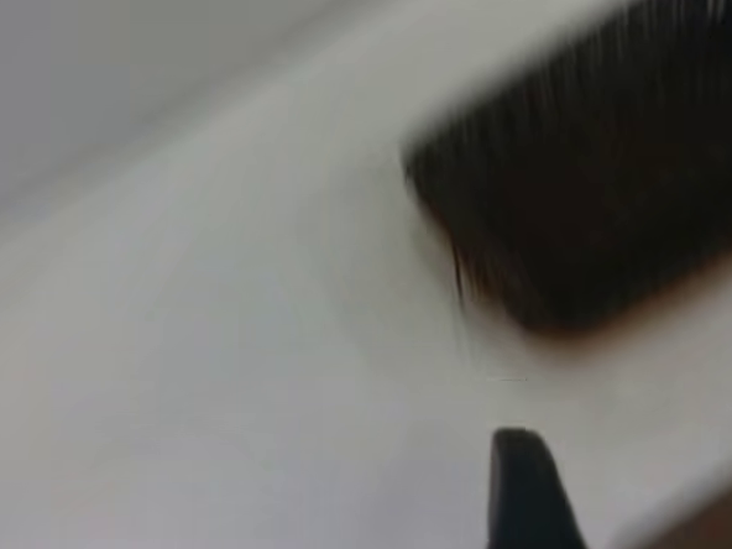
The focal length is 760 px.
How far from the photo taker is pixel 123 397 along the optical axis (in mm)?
660

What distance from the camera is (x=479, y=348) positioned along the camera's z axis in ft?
2.012

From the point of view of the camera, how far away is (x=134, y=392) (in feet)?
2.165

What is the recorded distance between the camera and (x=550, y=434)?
1.888 ft

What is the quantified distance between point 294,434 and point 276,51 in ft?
1.259

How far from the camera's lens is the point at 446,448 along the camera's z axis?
58.7 centimetres

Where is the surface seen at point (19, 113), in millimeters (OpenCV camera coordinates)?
(-308, -143, 687)

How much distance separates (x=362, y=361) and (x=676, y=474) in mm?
252

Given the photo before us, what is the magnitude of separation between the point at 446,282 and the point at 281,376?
0.161 metres

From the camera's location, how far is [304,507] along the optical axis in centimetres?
59.1

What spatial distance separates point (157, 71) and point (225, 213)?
14.6 centimetres

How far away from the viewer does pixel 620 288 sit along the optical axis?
0.532m

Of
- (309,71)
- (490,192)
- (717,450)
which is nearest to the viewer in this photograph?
(717,450)

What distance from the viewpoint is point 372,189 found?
27.28 inches

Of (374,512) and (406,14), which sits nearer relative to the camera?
(374,512)

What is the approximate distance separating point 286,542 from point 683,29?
0.537 m

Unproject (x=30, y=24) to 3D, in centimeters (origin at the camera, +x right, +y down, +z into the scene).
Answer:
(-27.1, -20.3, 62.7)

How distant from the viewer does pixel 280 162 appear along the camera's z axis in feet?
2.372

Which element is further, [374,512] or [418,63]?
[418,63]

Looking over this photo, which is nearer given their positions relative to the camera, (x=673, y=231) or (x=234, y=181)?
(x=673, y=231)

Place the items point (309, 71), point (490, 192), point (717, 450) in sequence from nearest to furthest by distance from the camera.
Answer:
point (717, 450) → point (490, 192) → point (309, 71)

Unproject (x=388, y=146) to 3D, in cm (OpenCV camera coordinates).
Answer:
(2.1, -11.9, 70.7)

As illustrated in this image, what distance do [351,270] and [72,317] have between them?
26.3 cm
